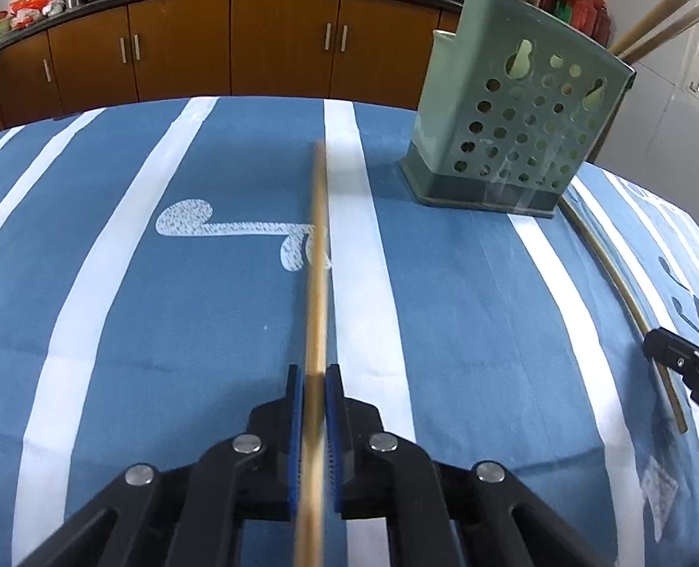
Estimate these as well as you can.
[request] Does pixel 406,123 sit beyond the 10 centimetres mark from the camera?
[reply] Yep.
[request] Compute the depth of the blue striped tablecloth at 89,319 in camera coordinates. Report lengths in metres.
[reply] The depth is 0.126 metres.
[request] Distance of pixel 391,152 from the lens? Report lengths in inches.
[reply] About 10.2 inches from the camera.
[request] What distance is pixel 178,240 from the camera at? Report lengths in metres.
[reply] The depth is 0.166 metres.
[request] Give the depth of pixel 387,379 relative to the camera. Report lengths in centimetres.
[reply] I'd say 13.6 centimetres.
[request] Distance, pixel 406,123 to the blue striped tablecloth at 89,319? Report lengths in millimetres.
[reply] Straight line: 301 millimetres.
